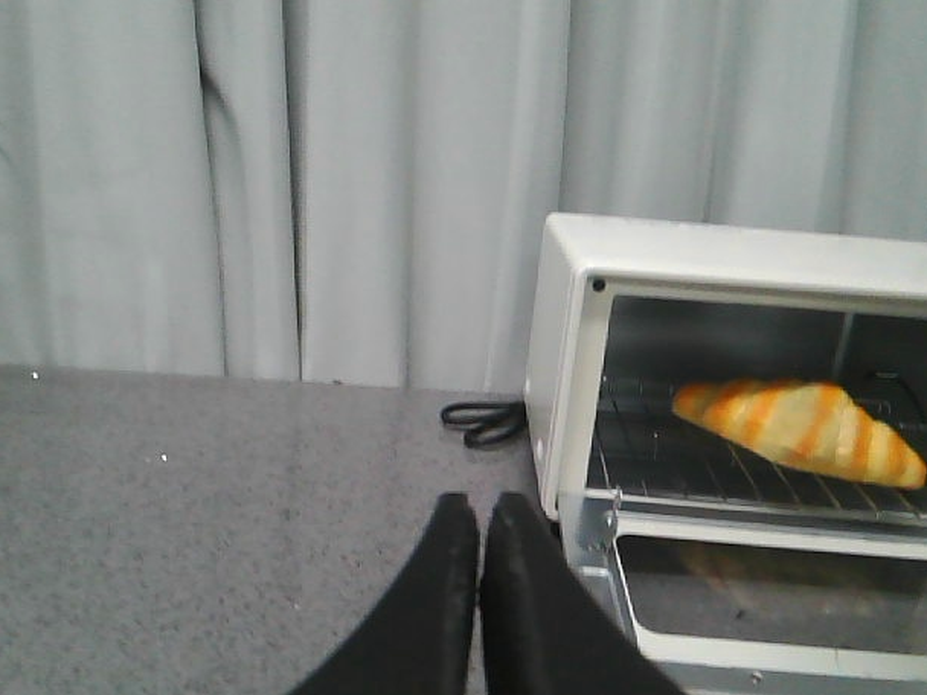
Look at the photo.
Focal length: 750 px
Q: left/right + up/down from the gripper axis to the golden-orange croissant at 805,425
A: 20.3 cm to the right / 14.6 cm down
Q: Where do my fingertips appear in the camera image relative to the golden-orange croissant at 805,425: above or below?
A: below
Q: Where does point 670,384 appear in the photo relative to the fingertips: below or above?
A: above
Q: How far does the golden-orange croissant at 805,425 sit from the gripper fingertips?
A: 40.5 cm
